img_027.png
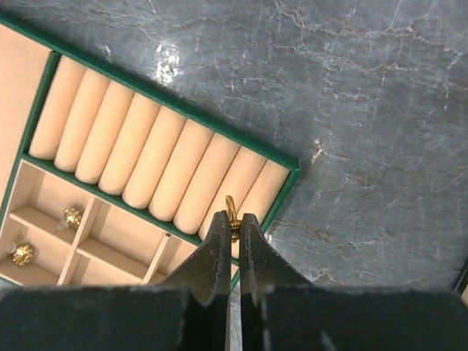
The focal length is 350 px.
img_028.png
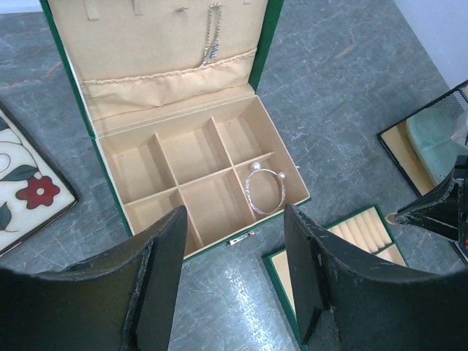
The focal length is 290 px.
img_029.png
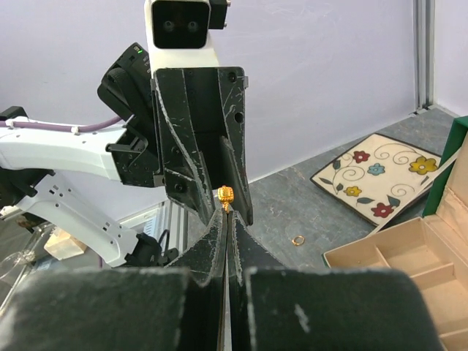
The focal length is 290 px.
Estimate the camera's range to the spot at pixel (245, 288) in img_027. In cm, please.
7.4
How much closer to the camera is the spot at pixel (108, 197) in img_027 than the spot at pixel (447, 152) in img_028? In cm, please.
34.5
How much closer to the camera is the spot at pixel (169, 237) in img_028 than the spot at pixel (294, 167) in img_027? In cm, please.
7.7
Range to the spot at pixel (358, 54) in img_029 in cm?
69.5
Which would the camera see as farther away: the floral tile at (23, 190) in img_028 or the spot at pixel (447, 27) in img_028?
spot at pixel (447, 27) in img_028
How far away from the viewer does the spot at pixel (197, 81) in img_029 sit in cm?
21.8
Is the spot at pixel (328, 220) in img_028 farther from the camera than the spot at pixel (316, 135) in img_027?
yep
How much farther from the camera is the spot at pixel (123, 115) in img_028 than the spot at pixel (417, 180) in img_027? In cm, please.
14.3
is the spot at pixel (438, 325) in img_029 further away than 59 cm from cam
nope
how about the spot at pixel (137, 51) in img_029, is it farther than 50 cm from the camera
nope
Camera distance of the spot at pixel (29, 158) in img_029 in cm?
37.2
